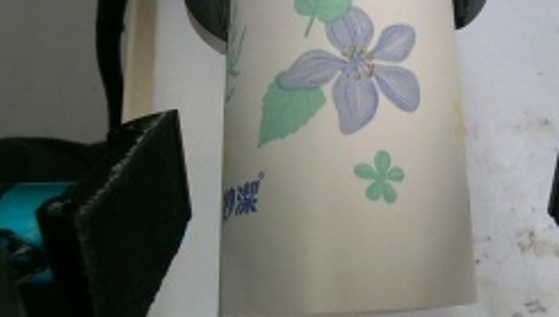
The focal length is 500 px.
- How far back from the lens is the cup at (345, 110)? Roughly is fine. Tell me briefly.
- 79 mm from the camera.
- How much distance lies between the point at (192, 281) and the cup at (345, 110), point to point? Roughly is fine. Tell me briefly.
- Best guess: 152 mm.
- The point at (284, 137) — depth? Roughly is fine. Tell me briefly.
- 81 mm, roughly.
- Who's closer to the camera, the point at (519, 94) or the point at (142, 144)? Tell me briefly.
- Looks like the point at (142, 144).
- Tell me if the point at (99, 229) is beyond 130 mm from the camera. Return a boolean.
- False
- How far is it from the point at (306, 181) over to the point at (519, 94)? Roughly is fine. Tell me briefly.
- I get 240 mm.
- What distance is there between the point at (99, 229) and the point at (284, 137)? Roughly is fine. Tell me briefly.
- About 31 mm, straight-line.
